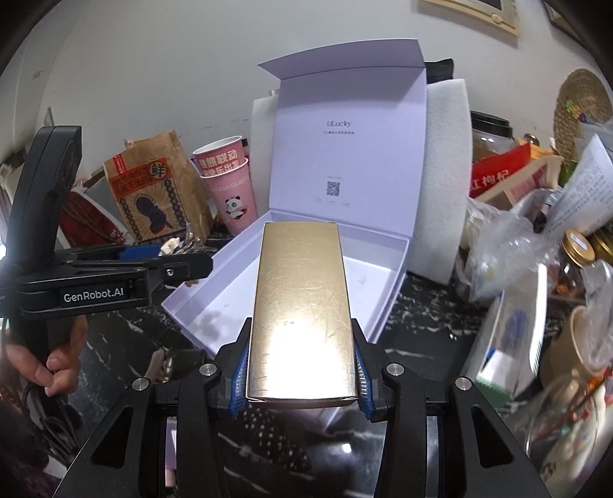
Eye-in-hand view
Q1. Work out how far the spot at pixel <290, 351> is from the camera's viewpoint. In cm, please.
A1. 8.9 cm

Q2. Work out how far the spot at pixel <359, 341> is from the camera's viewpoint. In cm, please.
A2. 9.4 cm

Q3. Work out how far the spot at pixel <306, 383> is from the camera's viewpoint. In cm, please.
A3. 8.1 cm

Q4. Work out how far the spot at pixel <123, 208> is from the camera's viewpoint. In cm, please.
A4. 35.4 cm

